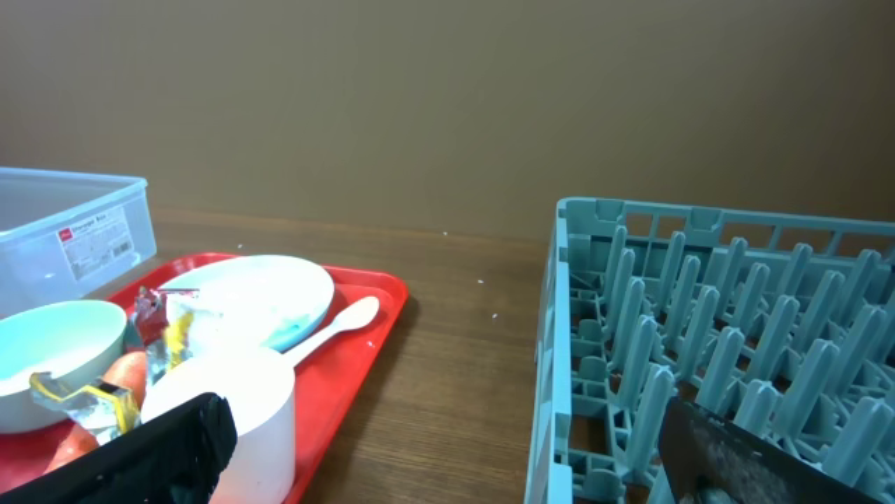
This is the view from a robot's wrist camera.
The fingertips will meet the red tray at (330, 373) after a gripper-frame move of 97 millimeters to the left, 184 millimeters down and 235 millimeters forward.
